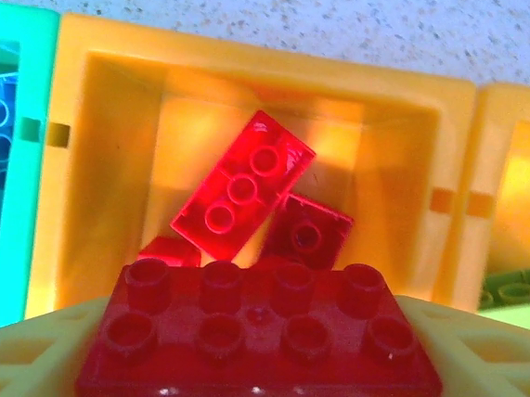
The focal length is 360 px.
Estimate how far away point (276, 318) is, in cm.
7.1
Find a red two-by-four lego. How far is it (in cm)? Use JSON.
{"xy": [260, 337], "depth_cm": 6.7}
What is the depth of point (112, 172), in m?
0.133
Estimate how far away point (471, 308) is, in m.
0.102
